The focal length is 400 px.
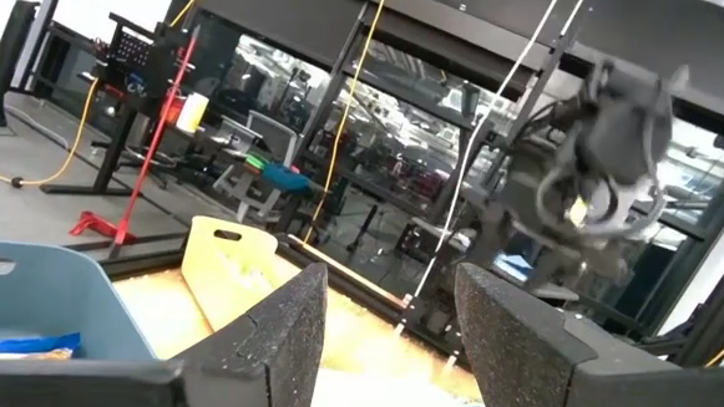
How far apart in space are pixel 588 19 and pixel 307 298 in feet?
11.859

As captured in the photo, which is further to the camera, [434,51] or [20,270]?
[434,51]

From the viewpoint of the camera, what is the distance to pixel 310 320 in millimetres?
82

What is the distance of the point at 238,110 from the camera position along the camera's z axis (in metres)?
3.575

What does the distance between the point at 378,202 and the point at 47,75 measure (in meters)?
3.010

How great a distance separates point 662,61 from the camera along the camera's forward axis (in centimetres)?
289.8

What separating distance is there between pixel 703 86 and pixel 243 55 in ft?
11.555

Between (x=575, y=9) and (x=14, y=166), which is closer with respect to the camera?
(x=14, y=166)

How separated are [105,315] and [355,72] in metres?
3.231

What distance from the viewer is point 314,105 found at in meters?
3.478

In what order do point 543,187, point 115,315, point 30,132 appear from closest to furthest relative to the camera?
1. point 115,315
2. point 543,187
3. point 30,132

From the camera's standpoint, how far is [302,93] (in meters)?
3.487

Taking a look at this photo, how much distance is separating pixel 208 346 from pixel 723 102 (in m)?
3.834

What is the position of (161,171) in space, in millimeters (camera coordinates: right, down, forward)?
(-1620, -261, 3207)

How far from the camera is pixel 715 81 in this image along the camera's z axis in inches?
111.98

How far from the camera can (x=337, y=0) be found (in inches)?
126.58

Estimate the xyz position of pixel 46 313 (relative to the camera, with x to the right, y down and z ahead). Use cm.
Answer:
(-26.0, 9.0, 32.1)

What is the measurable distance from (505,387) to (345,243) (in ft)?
11.531

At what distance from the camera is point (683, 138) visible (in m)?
3.130

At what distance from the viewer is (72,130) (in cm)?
315.9

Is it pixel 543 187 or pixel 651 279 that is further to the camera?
pixel 651 279

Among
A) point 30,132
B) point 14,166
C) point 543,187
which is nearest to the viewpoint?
point 543,187

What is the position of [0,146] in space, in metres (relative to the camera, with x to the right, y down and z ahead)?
(-2.182, -0.346, 2.362)
